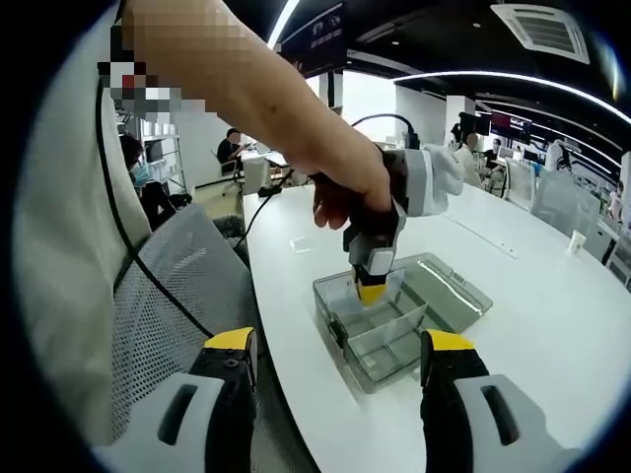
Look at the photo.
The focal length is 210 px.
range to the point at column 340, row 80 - 376 centimeters.
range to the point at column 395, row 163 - 18 centimeters.
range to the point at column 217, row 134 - 341 centimeters.
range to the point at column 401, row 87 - 415 centimeters.
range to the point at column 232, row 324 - 24 centimeters.
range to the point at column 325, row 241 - 46 centimeters.
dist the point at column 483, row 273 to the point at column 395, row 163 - 34 centimeters.
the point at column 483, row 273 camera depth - 35 centimeters.
